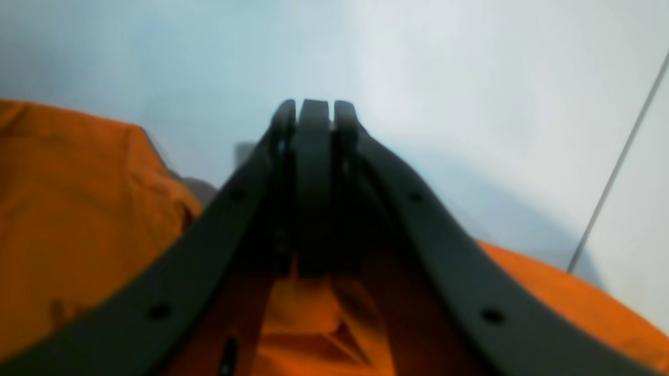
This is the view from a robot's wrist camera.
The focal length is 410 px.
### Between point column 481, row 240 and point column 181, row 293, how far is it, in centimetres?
about 11.5 centimetres

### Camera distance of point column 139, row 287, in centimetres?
about 6.2 centimetres

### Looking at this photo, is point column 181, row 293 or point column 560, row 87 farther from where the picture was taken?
point column 560, row 87

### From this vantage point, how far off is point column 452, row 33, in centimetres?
about 13.8 centimetres

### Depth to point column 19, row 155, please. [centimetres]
about 14.3 centimetres

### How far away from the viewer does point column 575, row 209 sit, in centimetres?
about 14.6 centimetres

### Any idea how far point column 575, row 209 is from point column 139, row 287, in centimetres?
about 14.1 centimetres

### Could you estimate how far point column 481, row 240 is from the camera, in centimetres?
about 14.8 centimetres

